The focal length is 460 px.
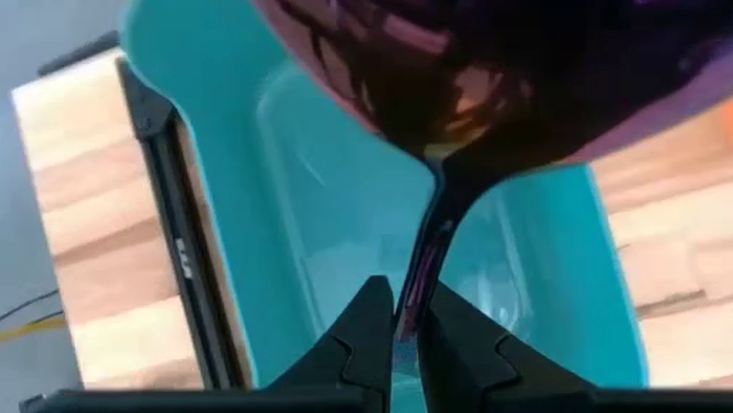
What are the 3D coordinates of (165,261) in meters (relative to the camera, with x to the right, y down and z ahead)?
(-0.150, 0.041, 0.338)

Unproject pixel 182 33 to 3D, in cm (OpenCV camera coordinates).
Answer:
(-9.6, -9.0, 23.9)

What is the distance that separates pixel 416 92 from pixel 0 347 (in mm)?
1628

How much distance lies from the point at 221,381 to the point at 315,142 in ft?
0.576

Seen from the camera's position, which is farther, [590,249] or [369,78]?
[590,249]

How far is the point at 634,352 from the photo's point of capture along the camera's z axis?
0.179 m

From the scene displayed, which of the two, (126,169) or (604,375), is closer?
(604,375)

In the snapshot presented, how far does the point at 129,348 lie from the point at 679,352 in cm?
37.9

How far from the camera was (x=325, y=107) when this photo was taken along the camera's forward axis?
32.0 cm

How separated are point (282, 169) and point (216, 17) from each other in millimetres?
108

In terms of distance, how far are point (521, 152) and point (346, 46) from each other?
0.031 meters

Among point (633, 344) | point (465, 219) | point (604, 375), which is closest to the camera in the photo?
point (633, 344)

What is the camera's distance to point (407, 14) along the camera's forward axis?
6.2cm

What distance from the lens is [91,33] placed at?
124.7 centimetres

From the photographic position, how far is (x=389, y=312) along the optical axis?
0.084 meters

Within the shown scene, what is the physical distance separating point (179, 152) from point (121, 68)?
7.0 cm

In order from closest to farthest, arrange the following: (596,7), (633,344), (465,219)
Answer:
(596,7) → (633,344) → (465,219)

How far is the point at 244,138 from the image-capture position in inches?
12.14

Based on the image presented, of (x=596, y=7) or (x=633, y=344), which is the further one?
(x=633, y=344)

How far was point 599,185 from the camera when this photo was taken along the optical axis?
293 mm

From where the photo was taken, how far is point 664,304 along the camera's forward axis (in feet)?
0.933

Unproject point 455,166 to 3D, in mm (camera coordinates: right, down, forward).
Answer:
(14, -6, 74)

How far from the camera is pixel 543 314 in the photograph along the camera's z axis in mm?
280
